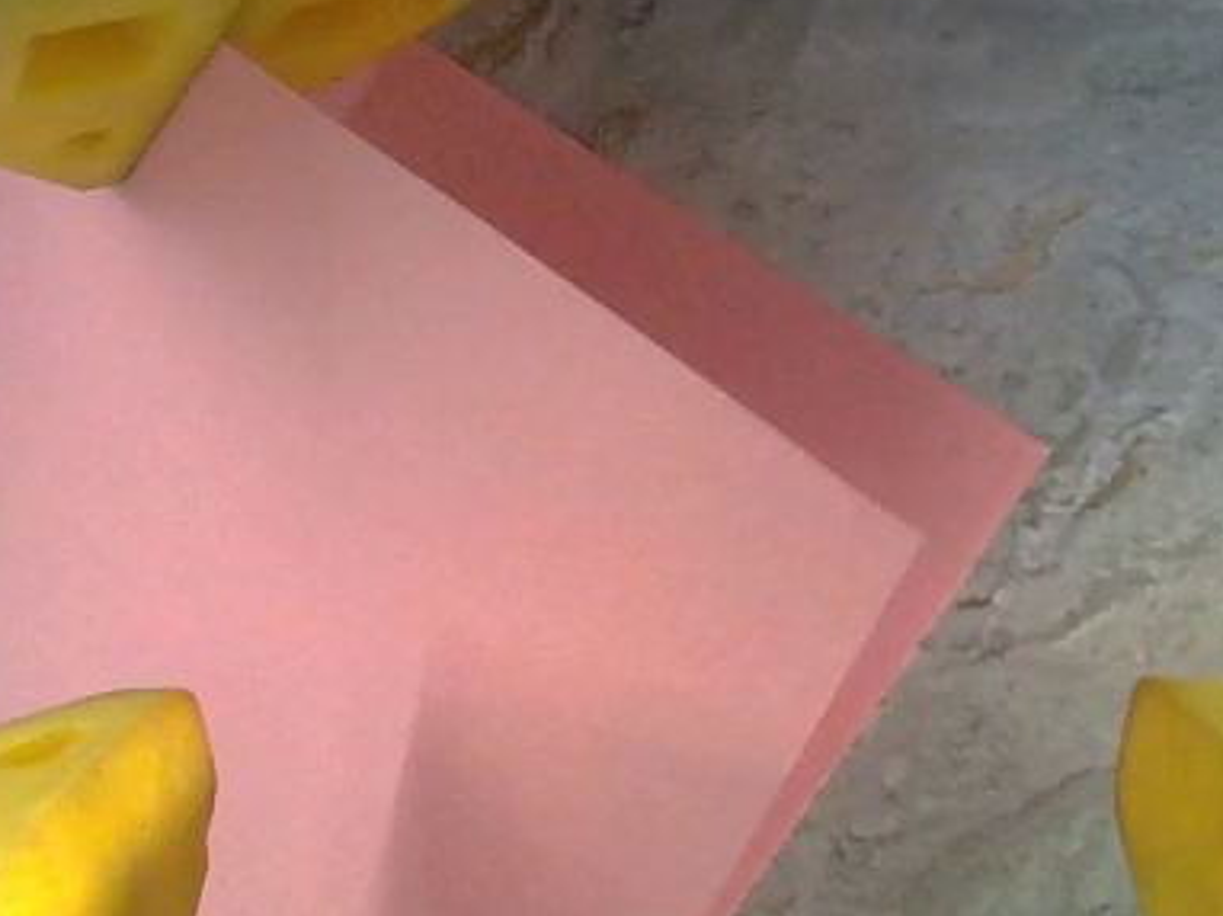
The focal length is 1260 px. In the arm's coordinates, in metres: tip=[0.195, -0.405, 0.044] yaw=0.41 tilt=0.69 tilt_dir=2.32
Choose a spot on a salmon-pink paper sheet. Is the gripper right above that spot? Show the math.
Salmon-pink paper sheet: at (536, 536)
Going straight down, the gripper lands at: (657, 756)
Error right in the image ≈ -0.008 m
Error up in the image ≈ 0.016 m
Image right, in the arm's axes = (cos(yaw), sin(yaw)) = (cos(0.41), sin(0.41)) = (0.917, 0.399)
Image up, in the arm's axes = (-sin(yaw), cos(yaw)) = (-0.399, 0.917)
Move = error right × image right + error up × image up = -0.008 × (0.917, 0.399) + 0.016 × (-0.399, 0.917) = (-0.014, 0.011) m
Goal = tip + move = (0.195, -0.405) + (-0.014, 0.011) = (0.181, -0.394) m
Length of the move = √((-0.014)² + 0.011²) = 0.018 m
Lined up (within 0.02 m)? 0.018 < 0.02, so yes
